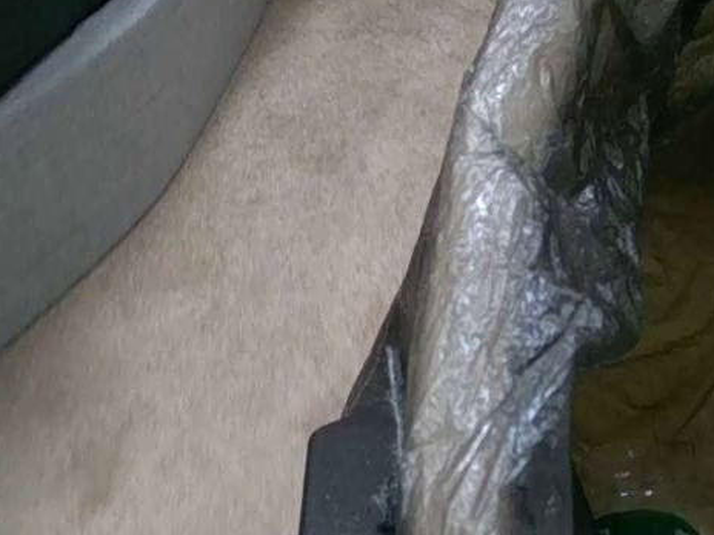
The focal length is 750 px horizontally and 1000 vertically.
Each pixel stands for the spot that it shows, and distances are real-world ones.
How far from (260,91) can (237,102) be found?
0.037 metres

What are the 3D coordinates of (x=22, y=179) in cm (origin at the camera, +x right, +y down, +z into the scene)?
(-30.5, -6.0, 69.3)

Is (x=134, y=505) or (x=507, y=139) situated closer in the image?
(x=507, y=139)

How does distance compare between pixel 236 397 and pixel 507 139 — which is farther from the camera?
pixel 236 397

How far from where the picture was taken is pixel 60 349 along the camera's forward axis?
73.2 centimetres

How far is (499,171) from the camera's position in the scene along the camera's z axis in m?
0.124

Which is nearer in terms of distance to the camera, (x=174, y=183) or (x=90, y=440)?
(x=90, y=440)

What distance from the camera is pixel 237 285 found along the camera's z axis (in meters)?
0.794

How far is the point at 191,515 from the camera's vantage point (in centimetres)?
60.6

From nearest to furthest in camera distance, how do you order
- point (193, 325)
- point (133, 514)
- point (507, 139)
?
point (507, 139), point (133, 514), point (193, 325)

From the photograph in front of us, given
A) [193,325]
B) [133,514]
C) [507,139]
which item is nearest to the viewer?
[507,139]

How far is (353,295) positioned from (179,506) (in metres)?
0.251

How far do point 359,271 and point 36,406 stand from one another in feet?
1.089

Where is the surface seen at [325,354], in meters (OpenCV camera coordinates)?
(-0.030, 0.064, 0.724)

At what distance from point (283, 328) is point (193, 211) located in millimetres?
205

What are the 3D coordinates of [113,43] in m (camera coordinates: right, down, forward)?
(-0.249, -0.171, 0.784)

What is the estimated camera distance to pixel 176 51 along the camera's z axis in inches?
34.97

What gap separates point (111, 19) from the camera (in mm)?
799

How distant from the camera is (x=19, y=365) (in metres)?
0.711

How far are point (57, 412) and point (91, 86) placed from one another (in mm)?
247

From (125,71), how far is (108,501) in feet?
1.173

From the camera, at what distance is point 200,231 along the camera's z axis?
33.82 inches

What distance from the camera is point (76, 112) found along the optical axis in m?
0.744
